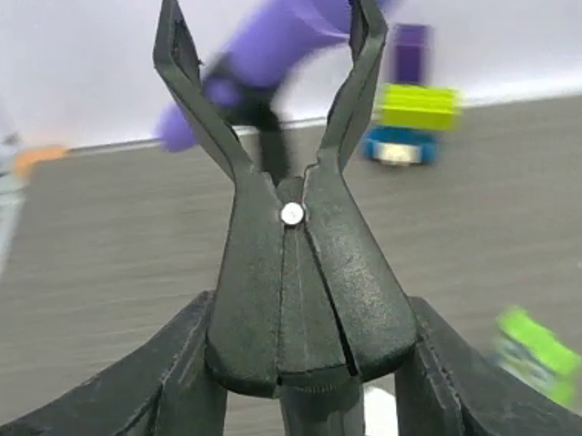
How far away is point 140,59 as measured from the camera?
2.034ft

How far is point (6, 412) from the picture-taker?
1.512 ft

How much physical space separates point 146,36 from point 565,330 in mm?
430

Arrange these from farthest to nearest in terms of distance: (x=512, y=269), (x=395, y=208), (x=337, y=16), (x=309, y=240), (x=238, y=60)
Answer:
(x=395, y=208) > (x=512, y=269) > (x=238, y=60) > (x=337, y=16) > (x=309, y=240)

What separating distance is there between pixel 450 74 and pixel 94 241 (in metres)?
0.367

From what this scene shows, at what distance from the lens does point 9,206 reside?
62.1 cm

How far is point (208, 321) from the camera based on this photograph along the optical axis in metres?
0.121

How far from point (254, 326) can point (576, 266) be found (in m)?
0.436

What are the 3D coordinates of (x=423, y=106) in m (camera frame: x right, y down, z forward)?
(0.108, -0.091, 0.539)

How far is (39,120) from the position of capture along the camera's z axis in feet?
2.176

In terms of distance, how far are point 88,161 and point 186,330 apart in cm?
55.8

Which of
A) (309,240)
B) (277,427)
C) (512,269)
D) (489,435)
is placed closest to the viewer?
(489,435)

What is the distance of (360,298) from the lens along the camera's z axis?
116 millimetres

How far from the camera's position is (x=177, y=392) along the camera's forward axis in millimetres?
90

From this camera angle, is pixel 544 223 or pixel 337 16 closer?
pixel 337 16

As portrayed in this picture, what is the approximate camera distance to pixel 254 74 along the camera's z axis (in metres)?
0.336

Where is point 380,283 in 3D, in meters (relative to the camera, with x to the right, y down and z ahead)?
(0.016, 0.012, 0.118)

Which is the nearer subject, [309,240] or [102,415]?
[102,415]

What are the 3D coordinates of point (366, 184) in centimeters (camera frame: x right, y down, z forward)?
(6.6, -2.9, 57.9)

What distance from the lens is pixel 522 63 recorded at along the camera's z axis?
0.637m

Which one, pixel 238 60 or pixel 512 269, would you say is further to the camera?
pixel 512 269

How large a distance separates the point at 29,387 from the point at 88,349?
0.153 feet

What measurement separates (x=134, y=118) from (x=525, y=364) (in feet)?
1.463
